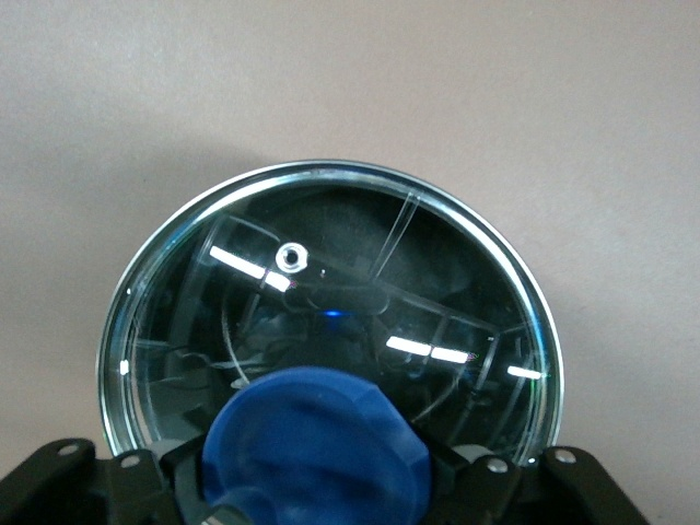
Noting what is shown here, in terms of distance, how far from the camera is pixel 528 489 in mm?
98

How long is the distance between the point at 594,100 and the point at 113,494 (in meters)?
0.268

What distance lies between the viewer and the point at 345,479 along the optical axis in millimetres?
109

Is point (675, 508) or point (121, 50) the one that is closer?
point (121, 50)

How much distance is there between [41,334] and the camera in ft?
0.847

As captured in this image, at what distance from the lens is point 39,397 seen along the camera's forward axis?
264 mm

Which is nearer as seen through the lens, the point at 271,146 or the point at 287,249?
the point at 287,249

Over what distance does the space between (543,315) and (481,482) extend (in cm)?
7.8

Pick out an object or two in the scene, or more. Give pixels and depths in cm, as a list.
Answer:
- blue knob [317,431]: 11.0 cm

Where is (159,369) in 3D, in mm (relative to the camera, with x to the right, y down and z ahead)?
(-79, 41, 171)

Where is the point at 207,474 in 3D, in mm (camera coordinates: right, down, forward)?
(-33, 47, 95)

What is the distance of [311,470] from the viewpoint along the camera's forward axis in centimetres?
11.0

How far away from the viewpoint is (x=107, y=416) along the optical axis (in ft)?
0.520

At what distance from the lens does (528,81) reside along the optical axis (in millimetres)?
228

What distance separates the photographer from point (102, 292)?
0.253 meters

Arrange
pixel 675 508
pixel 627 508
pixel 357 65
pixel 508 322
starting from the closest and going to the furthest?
pixel 627 508 < pixel 508 322 < pixel 357 65 < pixel 675 508

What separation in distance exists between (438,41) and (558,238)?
0.128m

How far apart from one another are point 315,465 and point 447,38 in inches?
8.58
